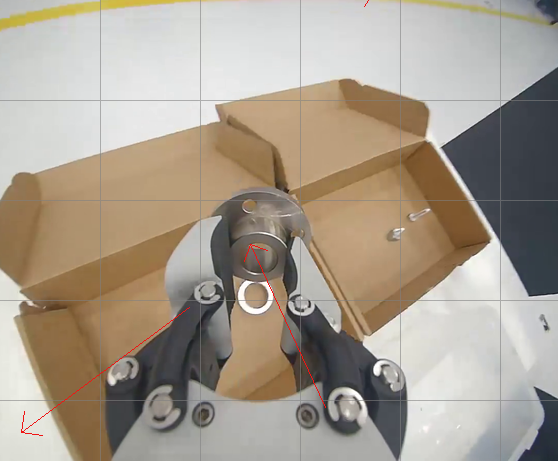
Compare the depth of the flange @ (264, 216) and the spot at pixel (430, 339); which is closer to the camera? The flange @ (264, 216).
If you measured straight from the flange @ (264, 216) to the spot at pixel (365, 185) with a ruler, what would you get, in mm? Approximately 390 mm.
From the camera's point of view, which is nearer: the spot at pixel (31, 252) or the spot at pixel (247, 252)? The spot at pixel (247, 252).
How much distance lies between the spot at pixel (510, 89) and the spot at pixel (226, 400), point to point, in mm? Approximately 3824 mm.
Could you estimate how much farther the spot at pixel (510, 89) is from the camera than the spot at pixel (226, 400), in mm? Approximately 2539 mm.
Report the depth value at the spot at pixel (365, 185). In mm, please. Approximately 477 mm.
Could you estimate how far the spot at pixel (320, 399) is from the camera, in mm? Approximately 62 mm.
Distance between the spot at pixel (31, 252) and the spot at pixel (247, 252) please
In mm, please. Approximately 292 mm.
